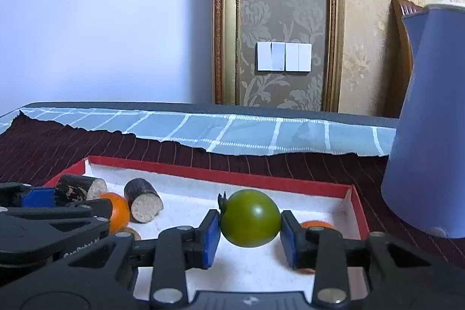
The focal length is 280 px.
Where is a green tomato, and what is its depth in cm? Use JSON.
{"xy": [250, 218], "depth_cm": 12.9}
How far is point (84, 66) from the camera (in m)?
0.849
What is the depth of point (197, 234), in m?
0.103
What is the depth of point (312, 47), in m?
0.837
